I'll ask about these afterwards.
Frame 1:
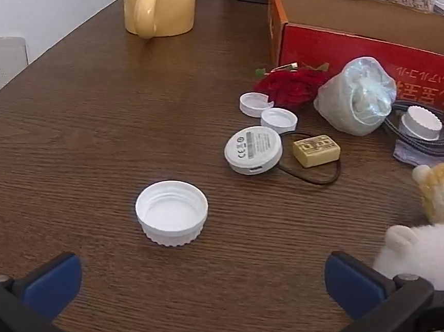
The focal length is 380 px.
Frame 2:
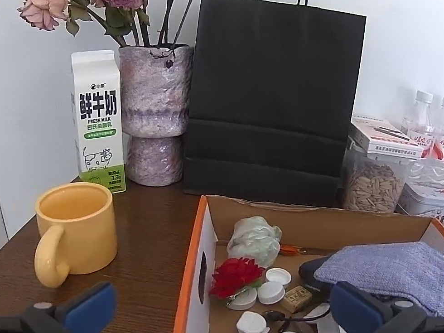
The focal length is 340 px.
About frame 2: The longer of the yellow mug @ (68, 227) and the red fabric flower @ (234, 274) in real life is the yellow mug.
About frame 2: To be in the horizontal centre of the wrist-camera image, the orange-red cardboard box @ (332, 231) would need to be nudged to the left.
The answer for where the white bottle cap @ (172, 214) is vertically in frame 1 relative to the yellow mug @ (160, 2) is down.
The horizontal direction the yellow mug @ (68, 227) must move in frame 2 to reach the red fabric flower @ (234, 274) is right.
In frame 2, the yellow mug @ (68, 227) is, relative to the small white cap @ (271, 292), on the left.
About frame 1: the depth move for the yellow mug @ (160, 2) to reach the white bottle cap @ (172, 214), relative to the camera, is closer
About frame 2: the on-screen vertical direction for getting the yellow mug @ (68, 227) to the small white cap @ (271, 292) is down
